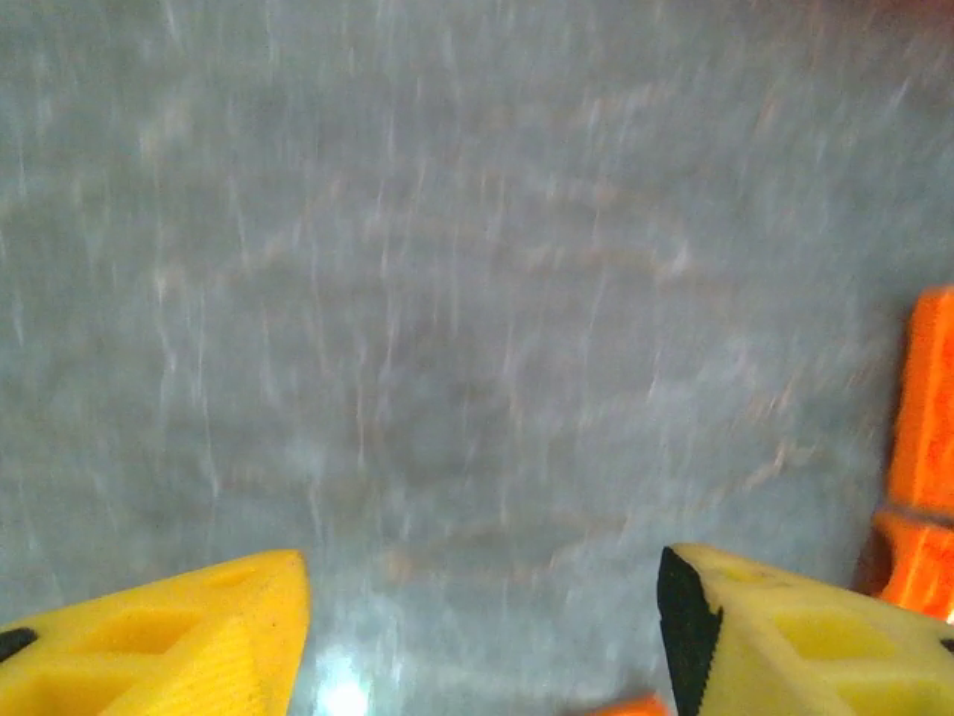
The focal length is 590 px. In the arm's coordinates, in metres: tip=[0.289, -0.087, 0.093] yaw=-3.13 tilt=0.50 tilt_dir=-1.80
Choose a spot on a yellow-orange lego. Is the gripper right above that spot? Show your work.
Yellow-orange lego: pixel (921, 463)
Spot straight below the gripper: (446, 485)
Offset right in the picture: about 0.142 m
Offset up in the picture: about 0.003 m
Picture right, in the arm's axes = (cos(yaw), sin(yaw)) = (cos(-3.13), sin(-3.13)) = (-1.000, -0.012)
Picture up, in the arm's axes = (-sin(yaw), cos(yaw)) = (0.012, -1.000)
Move = offset right * picture right + offset up * picture up = 0.142 * (-1.000, -0.012) + 0.003 * (0.012, -1.000) = (-0.142, -0.005) m
New position = tip + move = (0.289, -0.087) + (-0.142, -0.005) = (0.147, -0.092) m
Distance to move = sqrt((-0.142)^2 + (-0.005)^2) = 0.142 m
Lined up (within 0.02 m)? 0.142 >= 0.02, so no
